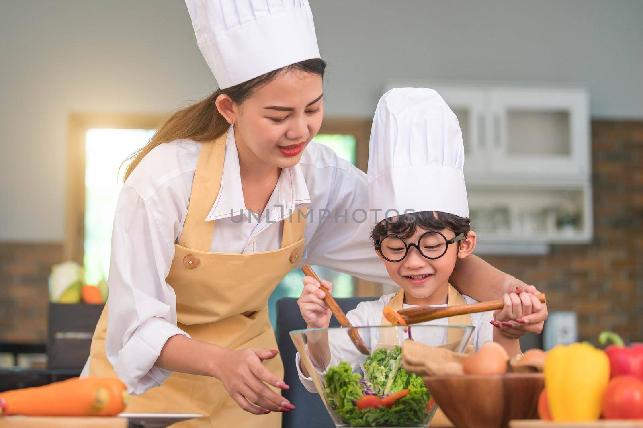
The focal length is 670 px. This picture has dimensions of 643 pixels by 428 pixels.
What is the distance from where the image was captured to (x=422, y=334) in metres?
0.79

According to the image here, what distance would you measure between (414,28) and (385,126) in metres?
3.74

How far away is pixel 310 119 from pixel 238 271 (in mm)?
333

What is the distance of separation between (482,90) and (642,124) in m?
1.31

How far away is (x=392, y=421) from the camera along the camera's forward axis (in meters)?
0.80

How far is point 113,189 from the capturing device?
15.0ft

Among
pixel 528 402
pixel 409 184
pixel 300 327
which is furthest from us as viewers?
pixel 300 327

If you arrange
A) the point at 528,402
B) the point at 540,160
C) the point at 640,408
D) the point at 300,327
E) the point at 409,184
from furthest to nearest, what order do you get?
the point at 540,160 → the point at 300,327 → the point at 409,184 → the point at 528,402 → the point at 640,408

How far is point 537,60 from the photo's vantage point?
15.8ft

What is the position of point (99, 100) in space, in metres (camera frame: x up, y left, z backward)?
(0.77, 1.51, -4.57)

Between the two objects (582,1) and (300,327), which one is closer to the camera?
(300,327)

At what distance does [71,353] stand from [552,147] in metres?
3.42

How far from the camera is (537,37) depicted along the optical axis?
4.82 m

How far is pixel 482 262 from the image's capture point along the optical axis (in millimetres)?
1322

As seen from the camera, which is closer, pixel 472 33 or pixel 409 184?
pixel 409 184

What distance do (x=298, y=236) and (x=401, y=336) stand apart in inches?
24.9

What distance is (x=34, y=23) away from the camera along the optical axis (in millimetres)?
4594

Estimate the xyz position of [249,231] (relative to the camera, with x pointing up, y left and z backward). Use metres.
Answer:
(-0.03, 0.14, -1.35)

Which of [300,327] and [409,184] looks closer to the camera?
[409,184]

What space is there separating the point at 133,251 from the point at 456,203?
576 millimetres

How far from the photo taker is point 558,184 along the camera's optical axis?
4379 mm

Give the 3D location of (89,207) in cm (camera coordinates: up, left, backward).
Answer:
(4, 158, -457)

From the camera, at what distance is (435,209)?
1185 mm
